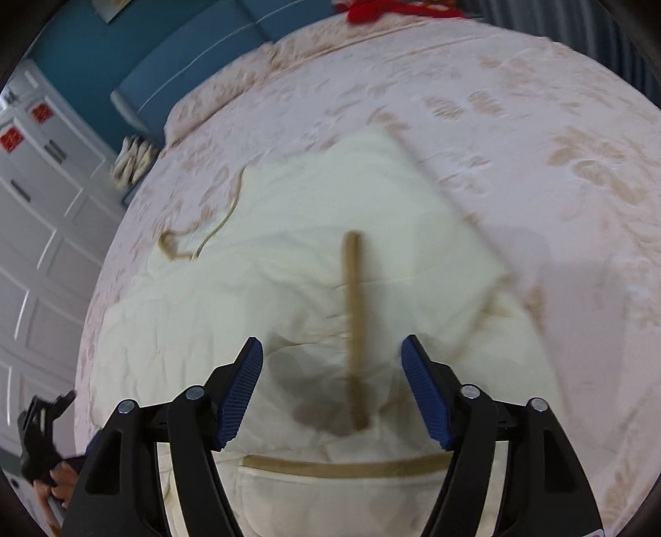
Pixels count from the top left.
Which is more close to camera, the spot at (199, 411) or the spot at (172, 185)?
the spot at (199, 411)
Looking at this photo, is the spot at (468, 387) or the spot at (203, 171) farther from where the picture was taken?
the spot at (203, 171)
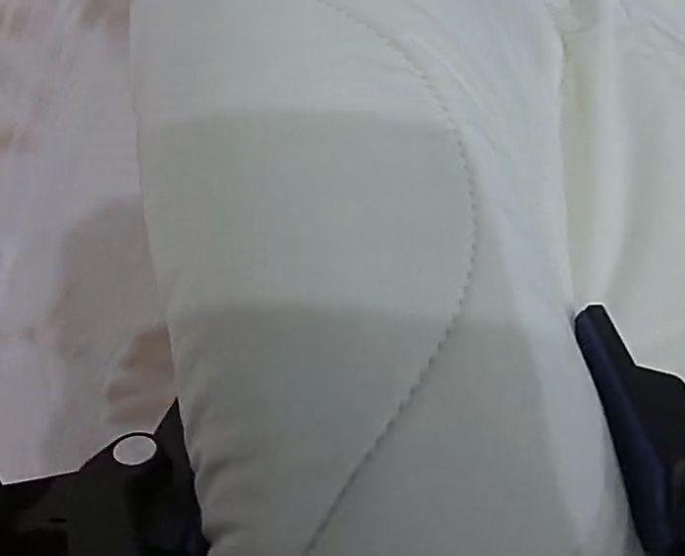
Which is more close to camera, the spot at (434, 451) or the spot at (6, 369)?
the spot at (434, 451)
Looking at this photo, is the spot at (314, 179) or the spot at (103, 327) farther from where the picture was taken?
the spot at (103, 327)
